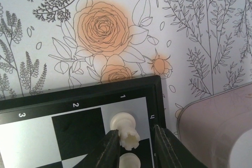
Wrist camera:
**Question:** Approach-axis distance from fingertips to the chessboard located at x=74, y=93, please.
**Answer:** 0.6 inches

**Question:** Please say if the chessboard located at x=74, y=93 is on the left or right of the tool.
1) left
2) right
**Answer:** 1) left

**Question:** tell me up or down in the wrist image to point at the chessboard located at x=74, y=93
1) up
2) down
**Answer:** 1) up

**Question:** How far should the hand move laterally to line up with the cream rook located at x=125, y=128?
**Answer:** 0.4 inches left

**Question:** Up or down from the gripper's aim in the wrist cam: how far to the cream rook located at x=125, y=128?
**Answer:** 0.1 inches up

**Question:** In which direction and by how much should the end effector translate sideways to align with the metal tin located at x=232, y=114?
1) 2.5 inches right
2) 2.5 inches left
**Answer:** 1) 2.5 inches right

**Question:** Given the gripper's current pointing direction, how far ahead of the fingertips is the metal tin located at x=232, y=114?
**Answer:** 0.7 inches

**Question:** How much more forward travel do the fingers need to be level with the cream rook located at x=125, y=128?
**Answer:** 0.2 inches

